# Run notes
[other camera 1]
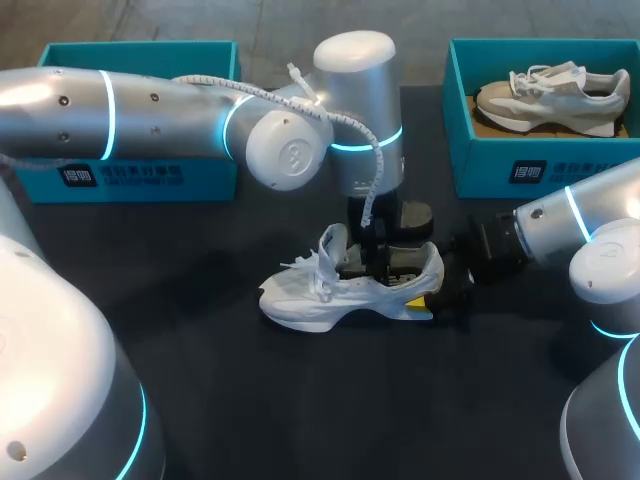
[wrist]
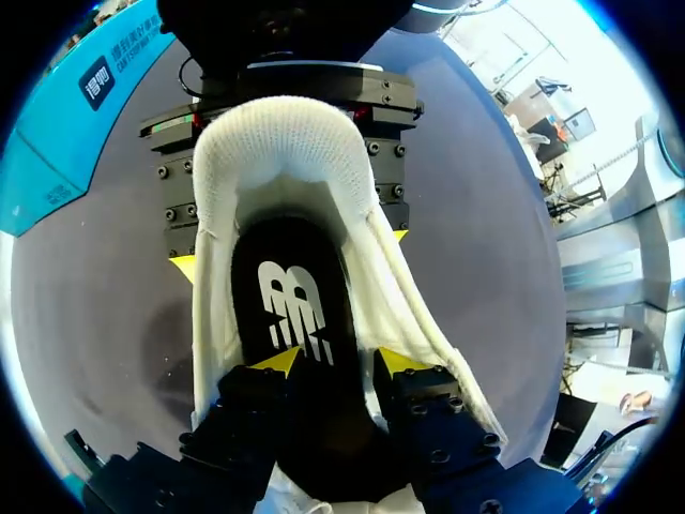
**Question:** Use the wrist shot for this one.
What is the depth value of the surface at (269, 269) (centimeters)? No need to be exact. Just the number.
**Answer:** 10

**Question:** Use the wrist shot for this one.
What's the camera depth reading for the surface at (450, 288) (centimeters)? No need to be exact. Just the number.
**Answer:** 18

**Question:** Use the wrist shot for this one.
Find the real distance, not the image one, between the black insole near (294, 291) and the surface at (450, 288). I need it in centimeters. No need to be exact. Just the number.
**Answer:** 14

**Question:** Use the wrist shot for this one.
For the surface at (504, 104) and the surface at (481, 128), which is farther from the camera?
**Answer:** surface at (504, 104)

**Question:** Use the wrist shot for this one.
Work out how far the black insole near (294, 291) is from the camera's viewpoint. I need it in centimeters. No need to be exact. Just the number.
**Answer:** 11

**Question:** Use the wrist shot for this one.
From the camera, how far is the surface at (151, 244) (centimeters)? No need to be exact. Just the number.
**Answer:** 13

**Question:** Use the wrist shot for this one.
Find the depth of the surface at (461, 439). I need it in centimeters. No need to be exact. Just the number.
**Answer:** 5

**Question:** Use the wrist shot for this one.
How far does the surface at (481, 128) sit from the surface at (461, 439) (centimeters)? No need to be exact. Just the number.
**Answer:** 37

